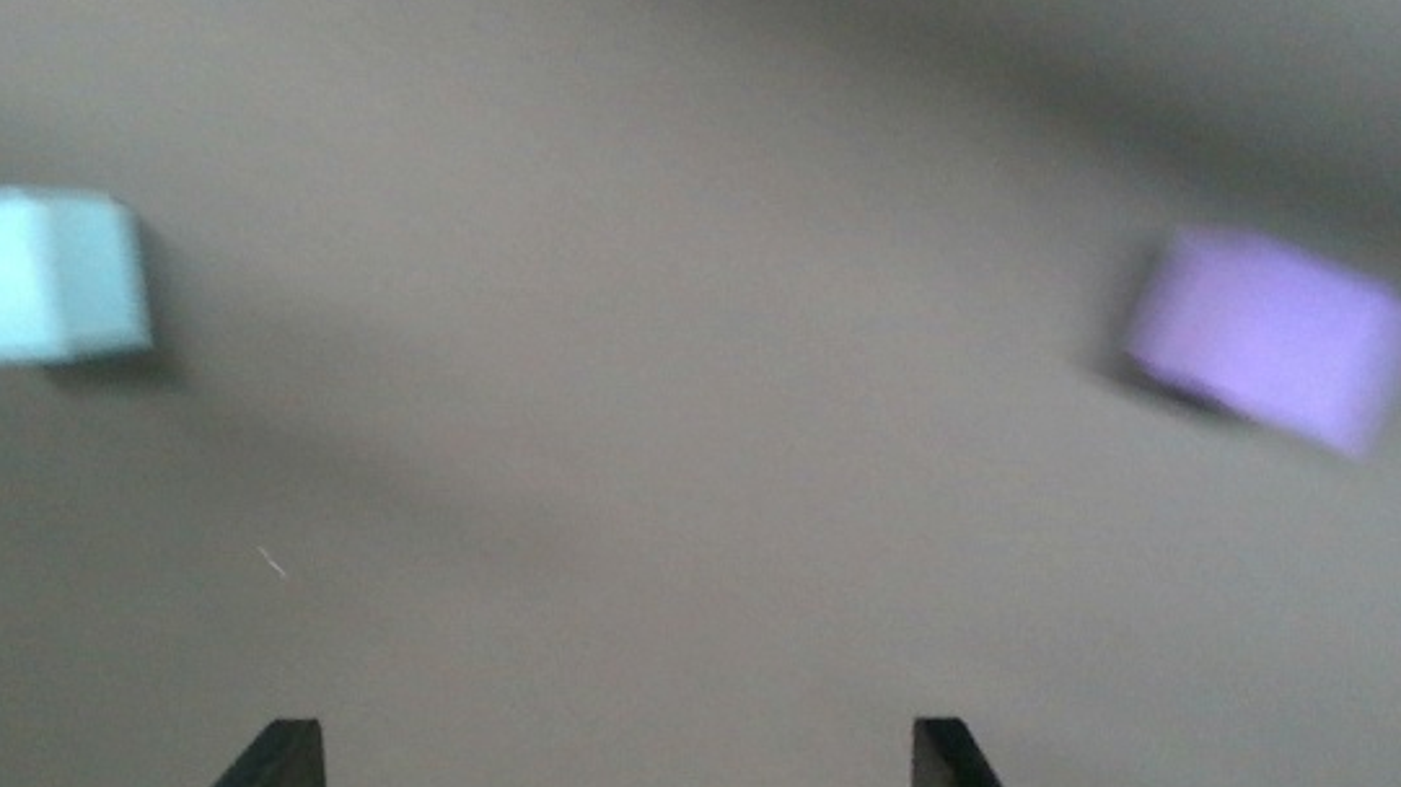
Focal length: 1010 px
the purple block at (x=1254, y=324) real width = 64 millimeters
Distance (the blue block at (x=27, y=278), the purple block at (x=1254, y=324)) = 474 millimeters
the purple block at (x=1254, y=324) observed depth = 377 millimeters
